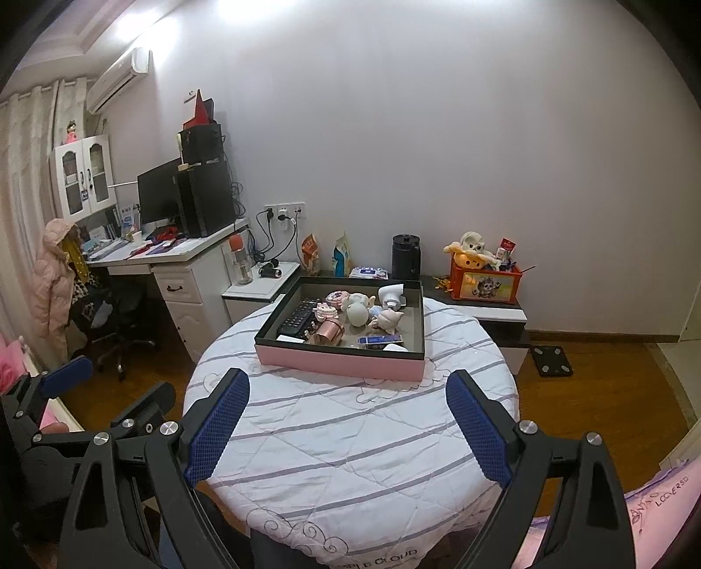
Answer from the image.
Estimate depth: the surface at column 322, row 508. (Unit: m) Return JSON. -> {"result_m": 0.238}
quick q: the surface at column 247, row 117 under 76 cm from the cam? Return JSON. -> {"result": false}
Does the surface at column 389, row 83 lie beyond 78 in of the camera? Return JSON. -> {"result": false}
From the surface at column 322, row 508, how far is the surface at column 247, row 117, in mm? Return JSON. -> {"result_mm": 1617}
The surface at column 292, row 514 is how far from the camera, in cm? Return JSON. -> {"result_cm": 23.1}
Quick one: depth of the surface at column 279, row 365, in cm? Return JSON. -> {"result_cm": 45.1}
